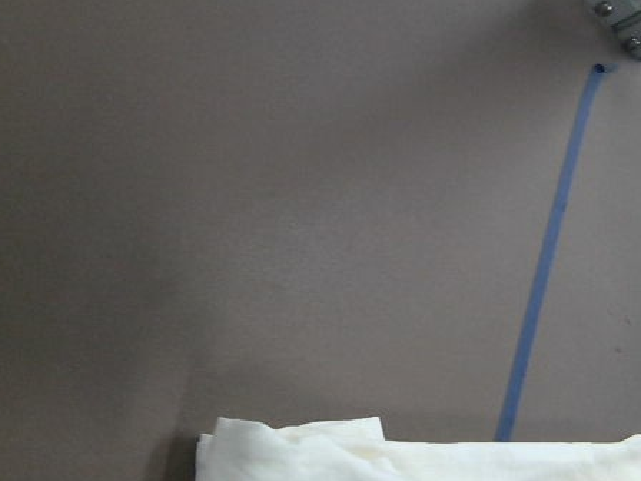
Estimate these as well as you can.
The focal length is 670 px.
- Tell me the distance from the camera to the spot at 349,444. Reply in plain English.
- Somewhere near 0.246 metres.
- I need to know if the spot at 530,394 is closer than 0.45 metres to the camera.
- yes
- Measure the straight-line distance from the spot at 394,245 to the spot at 630,317. Reply in plain English.
- Around 0.181 metres, point to point.
